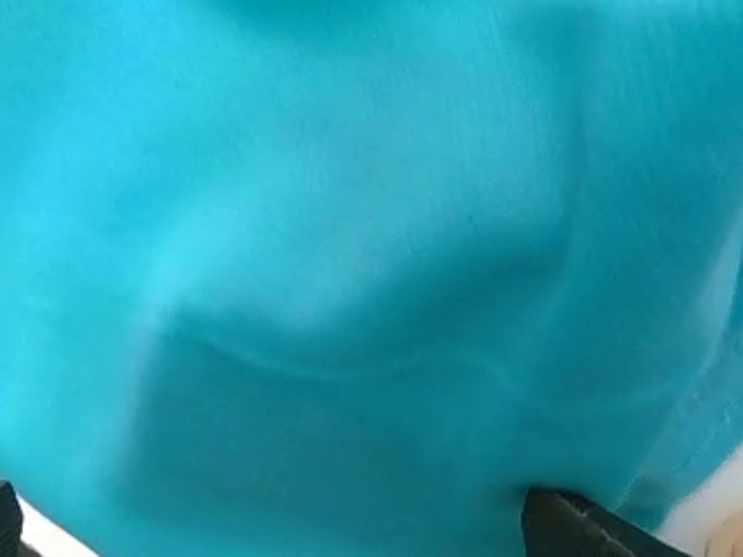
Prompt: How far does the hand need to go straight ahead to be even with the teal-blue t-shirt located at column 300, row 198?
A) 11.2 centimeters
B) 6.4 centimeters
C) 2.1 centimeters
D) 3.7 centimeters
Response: D)

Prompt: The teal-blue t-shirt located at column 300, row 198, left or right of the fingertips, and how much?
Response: 0.5 centimeters to the right

